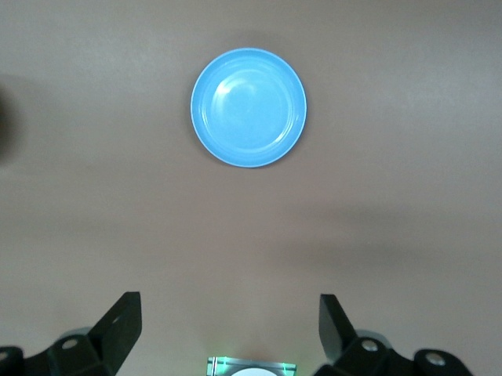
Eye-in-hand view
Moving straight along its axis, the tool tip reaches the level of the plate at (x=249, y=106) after 15.5 inches.
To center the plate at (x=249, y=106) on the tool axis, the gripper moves 0.3 inches to the right and 6.3 inches up.
